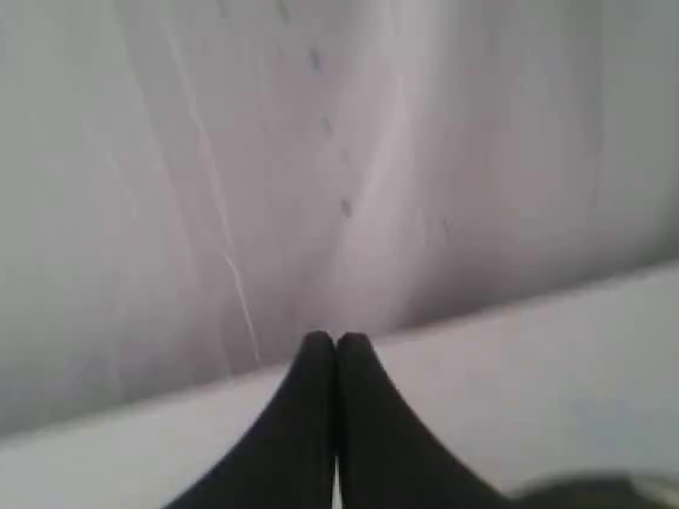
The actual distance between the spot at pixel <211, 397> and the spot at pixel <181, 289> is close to 11.1 cm.
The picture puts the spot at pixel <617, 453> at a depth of 45.7 cm.
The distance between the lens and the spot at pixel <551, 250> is 73.0 cm.
